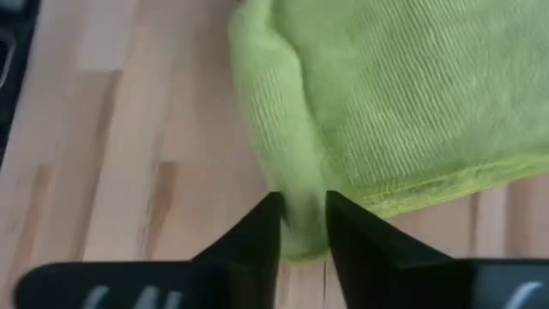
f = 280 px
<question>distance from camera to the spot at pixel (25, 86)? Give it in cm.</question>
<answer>20.7cm</answer>
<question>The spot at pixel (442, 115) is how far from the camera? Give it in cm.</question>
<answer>11.9cm</answer>
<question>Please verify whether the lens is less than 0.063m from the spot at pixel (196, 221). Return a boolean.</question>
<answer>false</answer>
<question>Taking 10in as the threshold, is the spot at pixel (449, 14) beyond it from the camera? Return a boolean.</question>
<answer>false</answer>
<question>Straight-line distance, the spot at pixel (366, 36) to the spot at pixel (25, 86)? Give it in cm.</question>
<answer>24.4cm</answer>
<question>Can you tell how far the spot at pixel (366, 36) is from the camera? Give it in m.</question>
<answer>0.136m</answer>
